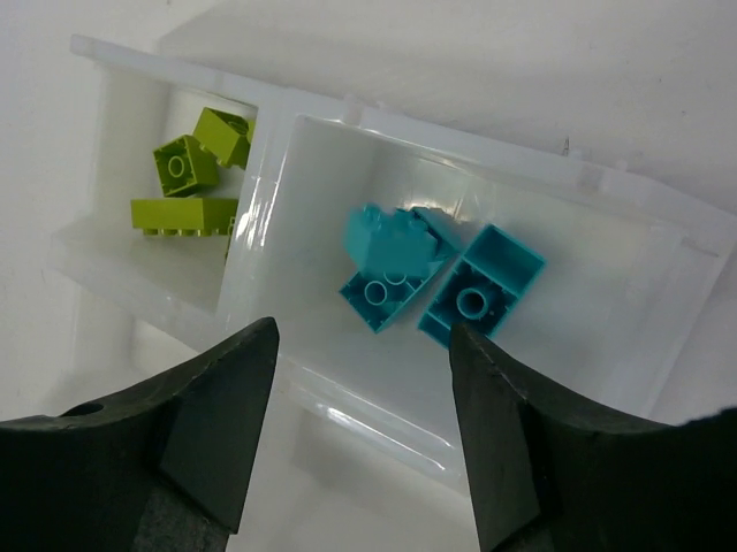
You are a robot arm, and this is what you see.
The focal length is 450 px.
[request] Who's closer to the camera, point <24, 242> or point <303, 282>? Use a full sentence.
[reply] Weighing point <24, 242> against point <303, 282> for camera distance, the nearer is point <303, 282>.
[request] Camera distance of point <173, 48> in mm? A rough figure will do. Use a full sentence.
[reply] Relative to the camera, point <173, 48> sits at a depth of 304 mm.
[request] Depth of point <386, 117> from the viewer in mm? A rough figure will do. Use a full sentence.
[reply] The camera is separated from point <386, 117> by 171 mm.
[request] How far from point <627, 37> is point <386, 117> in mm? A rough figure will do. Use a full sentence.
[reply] Going straight from point <386, 117> to point <627, 37> covers 120 mm.
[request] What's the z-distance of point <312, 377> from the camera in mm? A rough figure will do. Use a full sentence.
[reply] As far as I can tell, point <312, 377> is 198 mm from the camera.
